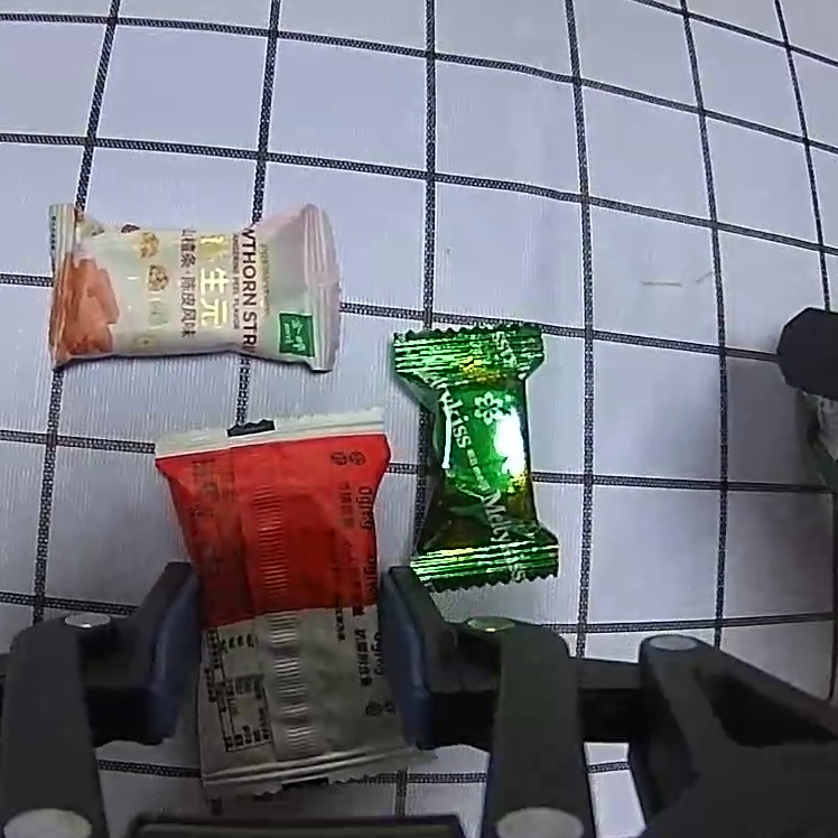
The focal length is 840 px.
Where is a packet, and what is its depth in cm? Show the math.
Pixel: (254, 288)
Endpoints: (54, 282), (338, 288)
Size in the image = √((338 − 54)² + (288 − 282)²) = 284 px
Actual size ≈ 6.2 cm
Distance from the camera = focal length × actual size / size in the image = 840 × 6.2 / 284 = 18.3 cm
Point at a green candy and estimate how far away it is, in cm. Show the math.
Pixel: (466, 374)
Endpoints: (465, 328), (488, 582)
Size in the image = √((488 − 465)² + (582 − 328)²) = 255 px
Actual size ≈ 5.5 cm
Distance from the camera = focal length × actual size / size in the image = 840 × 5.5 / 255 = 18.1 cm
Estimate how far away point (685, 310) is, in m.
0.201
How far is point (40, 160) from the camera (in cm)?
18.8
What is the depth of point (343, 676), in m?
0.145
